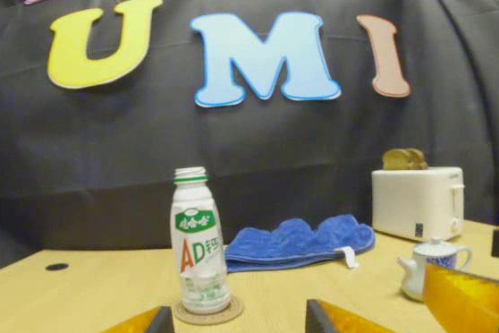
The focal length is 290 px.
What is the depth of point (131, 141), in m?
0.67
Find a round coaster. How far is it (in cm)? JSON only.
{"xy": [204, 320], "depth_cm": 31.6}
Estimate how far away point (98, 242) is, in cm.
68.0
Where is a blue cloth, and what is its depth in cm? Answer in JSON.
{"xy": [287, 248], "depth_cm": 49.3}
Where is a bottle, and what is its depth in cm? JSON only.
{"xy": [196, 226], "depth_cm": 32.2}
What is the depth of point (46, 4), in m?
0.63
